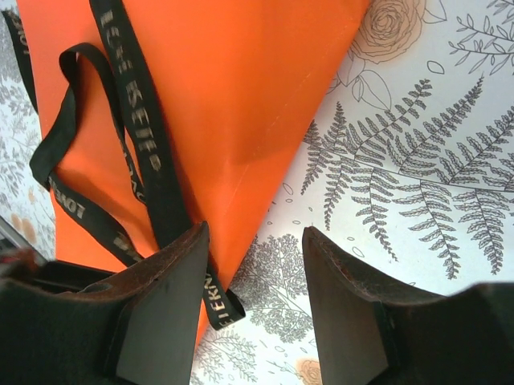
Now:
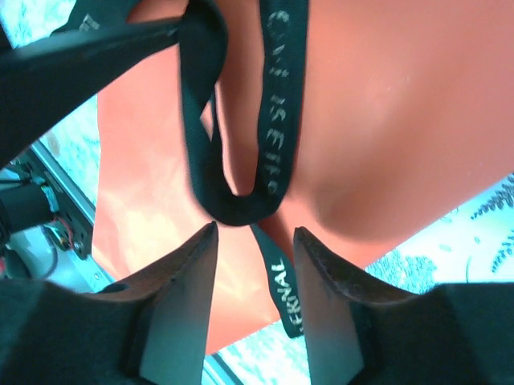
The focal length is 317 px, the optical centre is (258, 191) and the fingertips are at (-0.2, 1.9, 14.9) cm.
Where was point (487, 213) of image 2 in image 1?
[308, 187]
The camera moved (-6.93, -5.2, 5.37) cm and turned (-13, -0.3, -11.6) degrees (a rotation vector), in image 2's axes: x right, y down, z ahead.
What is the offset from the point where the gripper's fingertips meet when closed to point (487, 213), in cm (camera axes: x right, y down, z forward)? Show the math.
Same point in image 1: (308, 187)
Lens distortion: small
Without the rotation = (308, 187) rotated by (13, 0.3, 11.6) degrees = (318, 125)
Disparity in x = 318 - 487 = -169 px
Pixels from centre = 318 - 258 = 60 px
Depth = (focal length * move right - pixels from centre * move ahead) / disparity = (317 * (-6.93) - 60 * 5.37) / (-169) = (-2196.81 - 322.2) / (-169) = -2519.01 / (-169) = 14.9 cm
Right of the camera ≈ 10.9 cm
Down from the camera ≈ 1.1 cm
Offset = (right, down, depth) - fingertips = (10.9, 1.1, 14.9) - (-0.2, 1.9, 14.9) = (11.1, -0.8, 0.0) cm
Between the fingers? no
